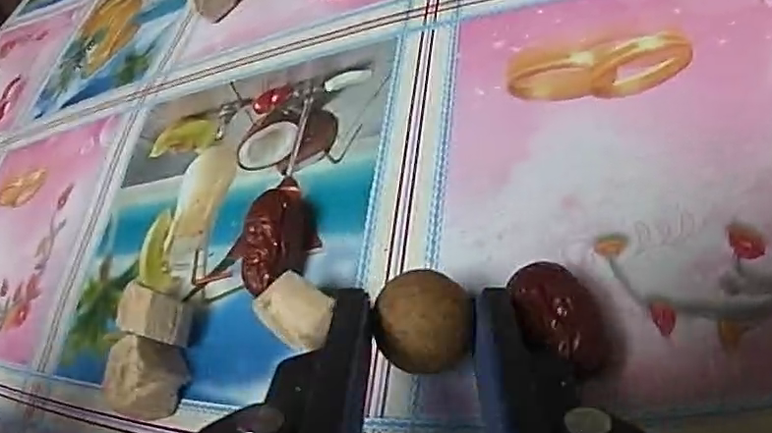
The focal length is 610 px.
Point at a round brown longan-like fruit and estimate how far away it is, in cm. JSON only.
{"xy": [422, 320], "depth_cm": 11.5}
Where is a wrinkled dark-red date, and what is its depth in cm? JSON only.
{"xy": [561, 320], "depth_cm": 11.6}
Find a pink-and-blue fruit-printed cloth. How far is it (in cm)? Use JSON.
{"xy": [623, 147], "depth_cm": 14.6}
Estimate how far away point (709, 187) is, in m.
0.130
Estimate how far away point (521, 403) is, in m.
0.085
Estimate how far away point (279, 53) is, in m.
0.232
